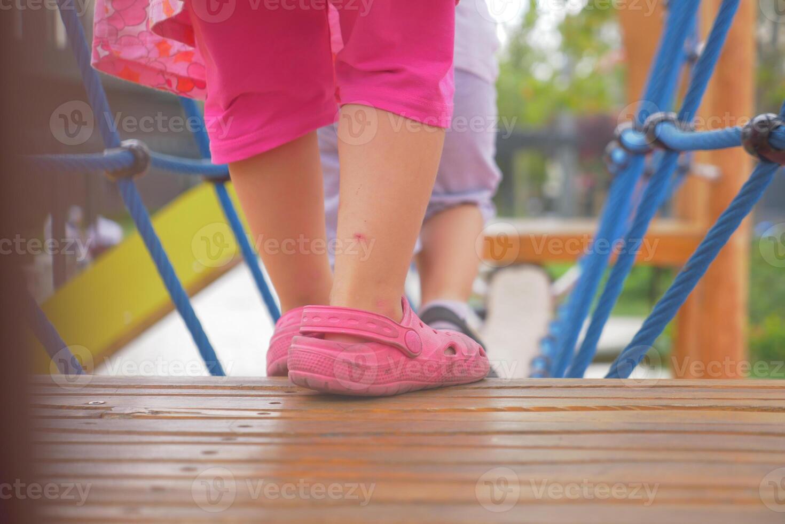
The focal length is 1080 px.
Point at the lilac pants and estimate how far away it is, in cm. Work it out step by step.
Position in the image: (456, 159)
Edge pixels: (324, 199), (495, 135)
Size in the image = √((495 − 324)² + (199 − 135)²) = 183 px
Real size ≈ 18.6 cm
Distance = focal length × real size / size in the image = 1080 × 18.6 / 183 = 109.8 cm
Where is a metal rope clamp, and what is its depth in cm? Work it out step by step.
Position in the image: (661, 120)
Edge pixels: (644, 134), (686, 122)
Size in the image = √((686 − 644)² + (134 − 122)²) = 44 px
Real size ≈ 4.5 cm
Distance = focal length × real size / size in the image = 1080 × 4.5 / 44 = 110.5 cm
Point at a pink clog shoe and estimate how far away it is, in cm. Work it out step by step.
Position in the image: (380, 353)
Edge pixels: (290, 349), (488, 361)
Size in the image = √((488 − 290)² + (361 − 349)²) = 198 px
Real size ≈ 14.7 cm
Distance = focal length × real size / size in the image = 1080 × 14.7 / 198 = 80.2 cm
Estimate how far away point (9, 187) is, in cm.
53.4
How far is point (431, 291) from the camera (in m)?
1.05
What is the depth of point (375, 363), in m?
0.80
